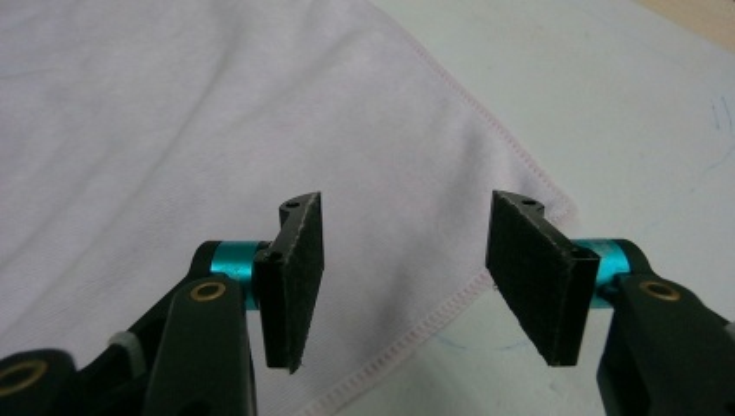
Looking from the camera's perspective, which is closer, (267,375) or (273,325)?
(273,325)

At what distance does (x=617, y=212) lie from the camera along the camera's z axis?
0.15 m

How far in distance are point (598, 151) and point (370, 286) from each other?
0.12 metres

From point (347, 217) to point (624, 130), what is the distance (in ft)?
0.43

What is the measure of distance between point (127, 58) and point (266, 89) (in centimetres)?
8.6

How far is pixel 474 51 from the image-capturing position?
0.20 meters

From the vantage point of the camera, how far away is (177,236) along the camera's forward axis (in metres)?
0.15

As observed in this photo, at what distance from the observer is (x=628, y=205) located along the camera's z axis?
153mm

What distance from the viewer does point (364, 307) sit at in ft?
0.46

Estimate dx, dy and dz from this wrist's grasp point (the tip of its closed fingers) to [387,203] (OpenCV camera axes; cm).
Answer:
(0.0, -1.0, 4.5)

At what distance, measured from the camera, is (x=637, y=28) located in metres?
0.20

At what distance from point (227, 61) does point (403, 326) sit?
161 millimetres

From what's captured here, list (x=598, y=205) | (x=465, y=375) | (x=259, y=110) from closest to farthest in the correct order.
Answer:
(x=465, y=375) → (x=598, y=205) → (x=259, y=110)

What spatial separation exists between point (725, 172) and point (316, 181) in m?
0.17

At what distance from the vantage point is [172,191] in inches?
6.49

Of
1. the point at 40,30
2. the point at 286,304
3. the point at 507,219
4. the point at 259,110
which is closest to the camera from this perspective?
the point at 286,304

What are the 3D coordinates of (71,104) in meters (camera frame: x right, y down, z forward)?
(-0.151, -0.053, 0.191)

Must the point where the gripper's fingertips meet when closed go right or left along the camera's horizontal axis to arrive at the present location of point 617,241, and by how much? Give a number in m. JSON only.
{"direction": "right", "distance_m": 0.044}

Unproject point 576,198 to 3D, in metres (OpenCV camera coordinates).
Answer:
(0.087, -0.004, 0.155)

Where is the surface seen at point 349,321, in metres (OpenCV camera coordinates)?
(-0.006, 0.041, 0.137)

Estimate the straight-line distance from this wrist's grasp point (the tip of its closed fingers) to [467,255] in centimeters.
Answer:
4.6

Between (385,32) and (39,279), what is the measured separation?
196 mm

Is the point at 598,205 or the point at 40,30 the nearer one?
the point at 598,205

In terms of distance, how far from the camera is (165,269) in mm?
149

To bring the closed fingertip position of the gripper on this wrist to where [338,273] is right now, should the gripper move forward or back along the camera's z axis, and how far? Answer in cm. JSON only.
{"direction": "forward", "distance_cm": 3.3}

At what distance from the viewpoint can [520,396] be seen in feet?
0.41

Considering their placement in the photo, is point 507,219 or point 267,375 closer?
point 507,219
